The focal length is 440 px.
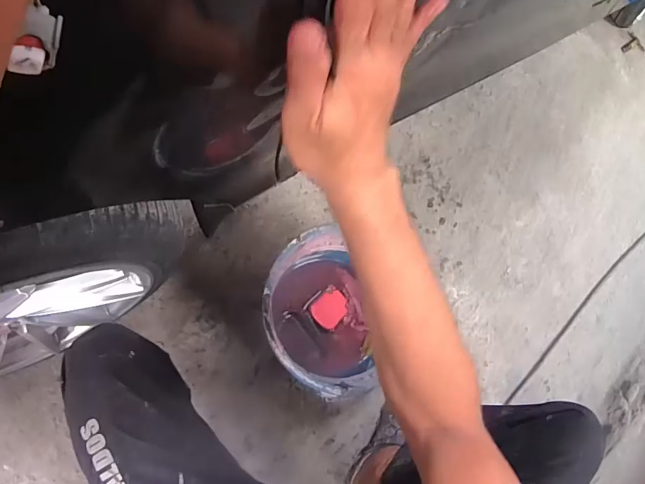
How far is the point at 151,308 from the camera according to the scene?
2.607ft

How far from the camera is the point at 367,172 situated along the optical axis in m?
0.304

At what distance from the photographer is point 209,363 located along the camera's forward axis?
0.809 m

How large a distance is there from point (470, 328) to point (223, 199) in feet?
2.301

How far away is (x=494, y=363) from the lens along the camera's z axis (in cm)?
97.5

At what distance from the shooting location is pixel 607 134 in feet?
4.381

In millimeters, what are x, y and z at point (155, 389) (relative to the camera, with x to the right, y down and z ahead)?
(-218, 201, 530)

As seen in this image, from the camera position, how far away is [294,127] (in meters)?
0.272

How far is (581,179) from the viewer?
1.231 m

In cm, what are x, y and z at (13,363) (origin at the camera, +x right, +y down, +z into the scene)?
(-53.2, 22.6, 60.0)

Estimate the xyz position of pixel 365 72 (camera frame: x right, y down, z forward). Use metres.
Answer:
(0.028, -0.105, 0.257)

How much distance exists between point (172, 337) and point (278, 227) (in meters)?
0.318

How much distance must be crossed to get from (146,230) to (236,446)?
21.55 inches

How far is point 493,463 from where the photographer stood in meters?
0.299

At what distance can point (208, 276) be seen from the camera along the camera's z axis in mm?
853

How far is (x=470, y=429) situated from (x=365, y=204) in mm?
199

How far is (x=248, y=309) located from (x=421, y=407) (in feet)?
1.907

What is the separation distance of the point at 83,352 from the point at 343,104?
0.487m
